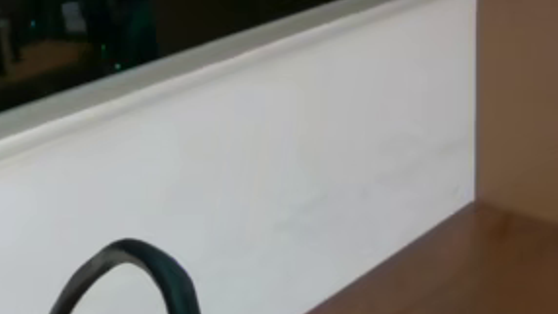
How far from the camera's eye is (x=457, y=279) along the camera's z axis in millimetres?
902

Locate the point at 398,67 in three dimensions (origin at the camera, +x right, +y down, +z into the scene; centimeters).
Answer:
(15.6, -11.7, 88.6)

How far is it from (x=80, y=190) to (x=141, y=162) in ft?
0.23

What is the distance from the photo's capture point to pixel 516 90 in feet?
3.25

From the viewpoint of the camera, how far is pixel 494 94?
101.9cm

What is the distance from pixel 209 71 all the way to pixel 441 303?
1.473 ft

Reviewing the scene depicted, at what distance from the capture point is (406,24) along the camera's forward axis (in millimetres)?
880

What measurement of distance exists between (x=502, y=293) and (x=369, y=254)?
0.18 metres

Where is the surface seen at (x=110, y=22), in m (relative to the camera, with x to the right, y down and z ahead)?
(-0.185, -0.146, 0.691)

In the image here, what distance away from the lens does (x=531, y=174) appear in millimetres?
1022

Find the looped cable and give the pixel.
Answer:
(166,289)

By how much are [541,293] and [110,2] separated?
0.65 m

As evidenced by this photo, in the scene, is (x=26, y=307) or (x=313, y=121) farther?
(x=313, y=121)

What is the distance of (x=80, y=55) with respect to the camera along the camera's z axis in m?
0.67

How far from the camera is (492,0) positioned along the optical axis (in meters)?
0.97

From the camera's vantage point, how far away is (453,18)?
3.132ft

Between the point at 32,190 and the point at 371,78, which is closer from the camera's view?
the point at 32,190

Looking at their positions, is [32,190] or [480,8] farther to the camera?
[480,8]
